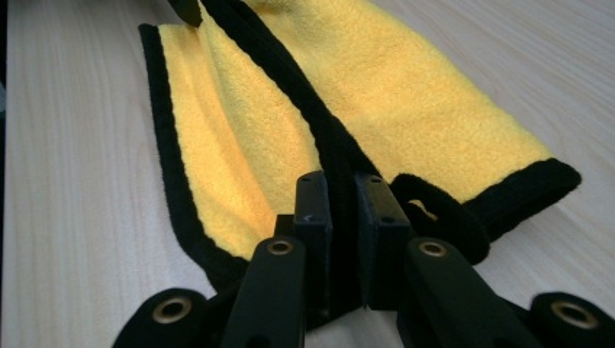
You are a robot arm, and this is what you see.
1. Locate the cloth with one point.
column 405, row 93
